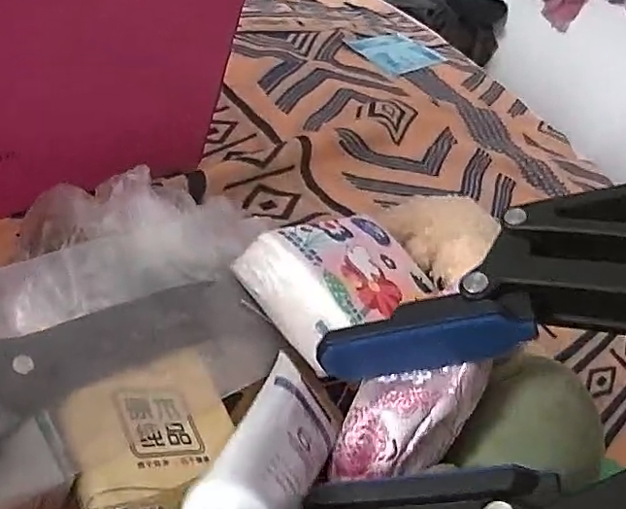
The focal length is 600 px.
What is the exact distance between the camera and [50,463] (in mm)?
127

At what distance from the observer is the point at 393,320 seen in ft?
0.53

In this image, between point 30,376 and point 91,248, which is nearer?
point 30,376

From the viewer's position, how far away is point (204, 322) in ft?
0.63

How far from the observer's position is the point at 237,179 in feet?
0.92

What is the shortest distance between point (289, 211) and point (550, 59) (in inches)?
61.16

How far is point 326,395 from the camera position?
187mm

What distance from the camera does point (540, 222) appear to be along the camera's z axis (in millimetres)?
164

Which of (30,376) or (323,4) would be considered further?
(323,4)

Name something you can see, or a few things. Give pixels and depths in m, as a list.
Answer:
- green plush toy (506, 436): 0.167 m
- yellow packet (147, 456): 0.143 m
- white tube (273, 456): 0.141 m
- tissue pack (331, 281): 0.207 m

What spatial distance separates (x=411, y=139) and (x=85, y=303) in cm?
28.7

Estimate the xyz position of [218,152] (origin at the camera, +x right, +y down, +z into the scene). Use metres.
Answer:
(-0.048, -0.056, 0.318)

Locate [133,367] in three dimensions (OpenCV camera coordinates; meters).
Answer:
(-0.051, 0.031, 0.164)

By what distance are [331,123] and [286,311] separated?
7.68 inches

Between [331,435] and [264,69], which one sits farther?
[264,69]

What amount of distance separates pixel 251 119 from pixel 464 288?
0.23 m

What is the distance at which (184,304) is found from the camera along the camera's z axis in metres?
0.19

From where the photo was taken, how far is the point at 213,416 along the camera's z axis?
6.62 inches
